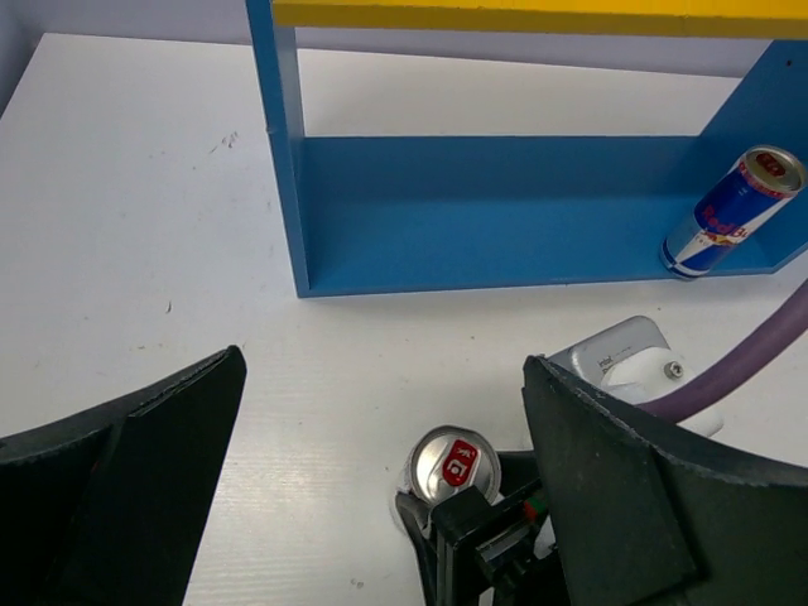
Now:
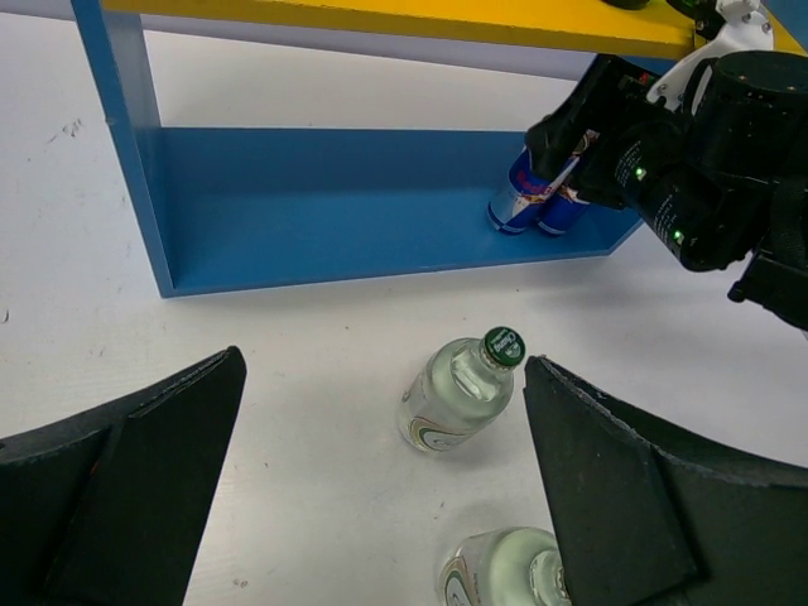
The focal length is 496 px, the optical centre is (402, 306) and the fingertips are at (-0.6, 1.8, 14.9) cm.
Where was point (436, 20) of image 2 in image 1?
[599, 15]
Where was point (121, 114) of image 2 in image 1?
[281, 122]
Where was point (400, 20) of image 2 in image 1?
[560, 18]
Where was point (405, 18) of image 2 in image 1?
[566, 15]
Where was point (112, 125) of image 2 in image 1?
[272, 133]
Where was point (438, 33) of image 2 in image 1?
[600, 28]
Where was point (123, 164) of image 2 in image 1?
[277, 170]
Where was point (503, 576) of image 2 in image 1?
out of view
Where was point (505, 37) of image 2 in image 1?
[676, 29]
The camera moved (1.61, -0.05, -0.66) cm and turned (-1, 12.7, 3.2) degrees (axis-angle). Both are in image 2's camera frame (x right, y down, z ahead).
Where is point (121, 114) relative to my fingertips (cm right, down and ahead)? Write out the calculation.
Same point in image 1: (281, 122)
Lens distortion: small, but the parallax is too slight for a reliable depth
Depth ~ 27.3 cm
Right of the camera ~ -15.7 cm
Down from the camera ~ -10.7 cm
Offset = (right, down, depth) - fingertips = (-15.7, -10.7, 27.3) - (-0.6, 1.8, 14.9) = (-15.1, -12.5, 12.4) cm
Would closing now pinch that exact spot? no
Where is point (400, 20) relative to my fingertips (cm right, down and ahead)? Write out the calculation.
Same point in image 1: (560, 18)
Lens distortion: small
With the camera's turn undone = (560, 18) rotated by (1, -12.7, -3.2) degrees = (430, 13)
Parallax in x = 430 - 400 = 30 px
Pixels from centre = 430 - 402 = 28 px
Depth = (focal length * move right - pixels from centre * move ahead) / parallax = (496 * 1.61 - 28 * (-0.66)) / 30 = (798.56 - (-18.48)) / 30 = 817.04 / 30 = 27.2 cm
Right of the camera ~ -0.1 cm
Down from the camera ~ -15.8 cm
Offset = (right, down, depth) - fingertips = (-0.1, -15.8, 27.2) - (-0.6, 1.8, 14.9) = (0.5, -17.6, 12.3) cm
Would closing now pinch that exact spot? no
